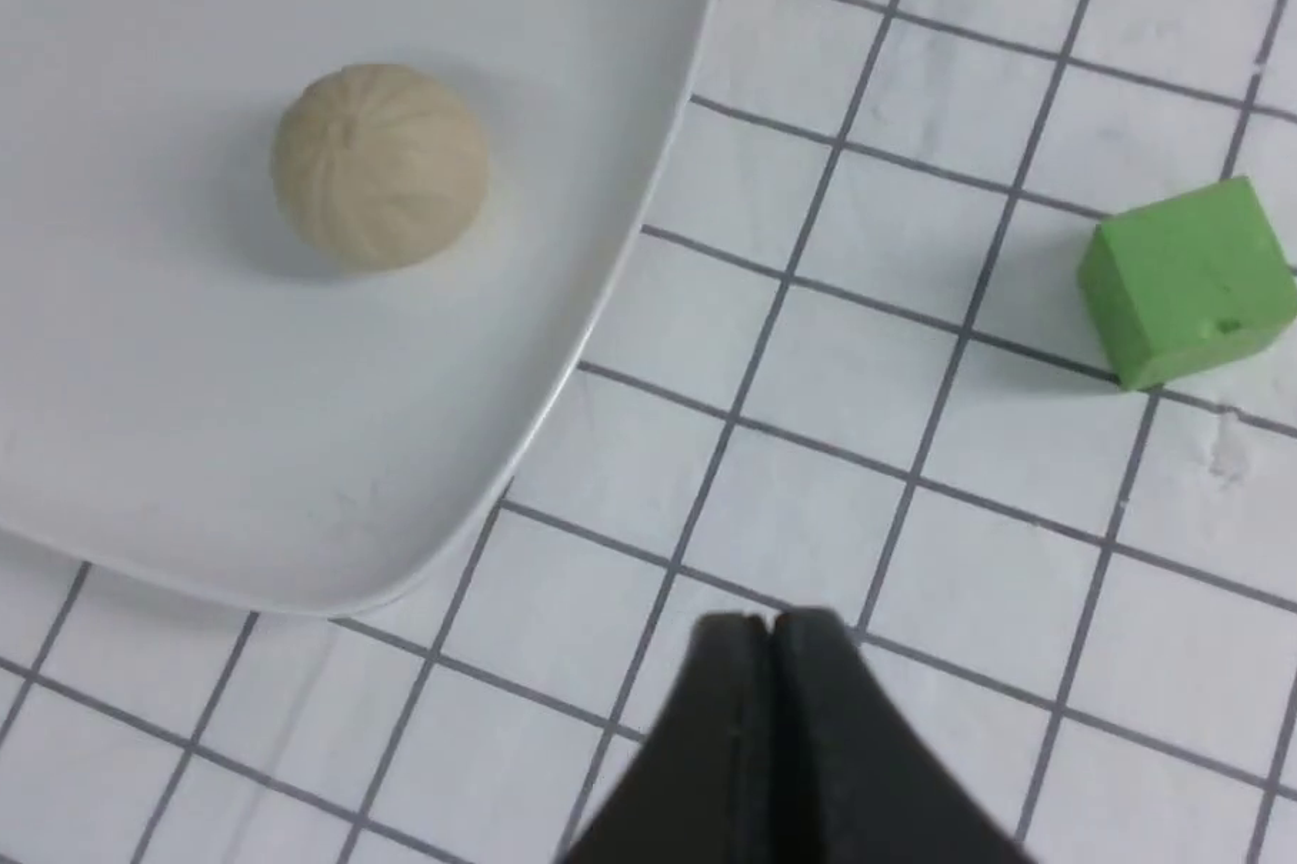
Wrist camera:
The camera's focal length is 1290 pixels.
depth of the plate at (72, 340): 34.4 cm.
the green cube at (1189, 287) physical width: 4.5 cm.
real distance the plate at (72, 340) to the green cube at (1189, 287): 28.1 cm.
